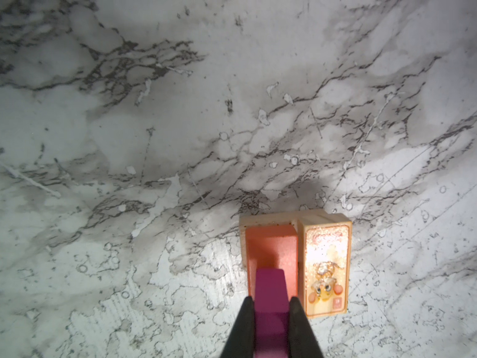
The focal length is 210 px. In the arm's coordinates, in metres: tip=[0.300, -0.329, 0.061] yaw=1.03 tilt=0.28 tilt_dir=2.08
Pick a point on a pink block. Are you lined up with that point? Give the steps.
Pink block: pixel (272, 306)
Spot straight below the gripper: (268, 310)
Error right in the picture ≈ 0.000 m
Error up in the picture ≈ 0.007 m
Picture right, in the arm's axes = (cos(yaw), sin(yaw)) = (cos(1.03), sin(1.03)) = (0.515, 0.857)
Picture up, in the arm's axes = (-sin(yaw), cos(yaw)) = (-0.857, 0.515)
Move = error right × picture right + error up × picture up = 0.000 × (0.515, 0.857) + 0.007 × (-0.857, 0.515) = (-0.006, 0.004) m
Target = tip + move = (0.300, -0.329) + (-0.006, 0.004) = (0.294, -0.325) m
Distance to move = √((-0.006)² + 0.004²) = 0.007 m
Lined up (within 0.02 m)? 0.007 < 0.02, so yes
